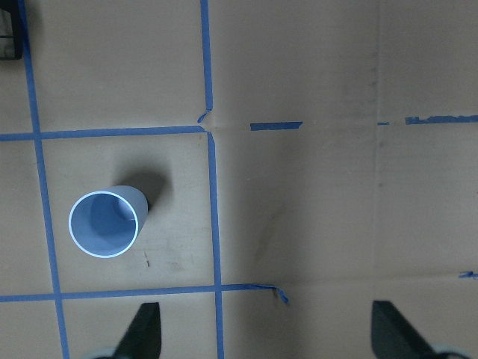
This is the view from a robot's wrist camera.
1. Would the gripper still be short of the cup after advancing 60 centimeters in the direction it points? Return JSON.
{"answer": false}
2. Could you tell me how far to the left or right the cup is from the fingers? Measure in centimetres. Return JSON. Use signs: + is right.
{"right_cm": -19.7}
